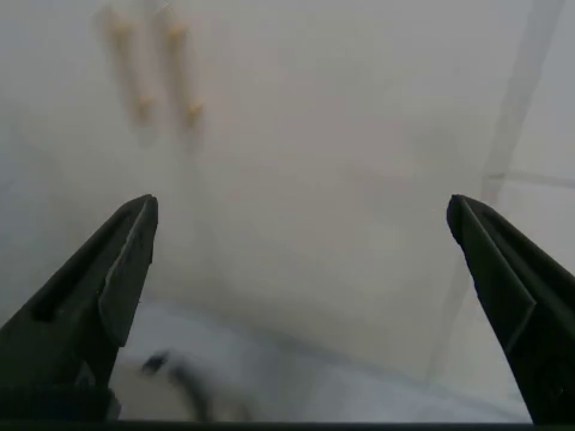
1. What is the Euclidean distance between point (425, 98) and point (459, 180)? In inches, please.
About 3.7 in.
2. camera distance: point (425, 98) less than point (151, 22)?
yes
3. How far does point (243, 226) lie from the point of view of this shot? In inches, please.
Roughly 23.0 in from the viewpoint.
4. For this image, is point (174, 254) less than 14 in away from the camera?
no
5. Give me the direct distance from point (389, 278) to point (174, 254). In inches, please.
About 16.0 in.
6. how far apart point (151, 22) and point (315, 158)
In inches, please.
Straight line: 9.3 in.
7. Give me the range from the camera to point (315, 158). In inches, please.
17.7 in or so.
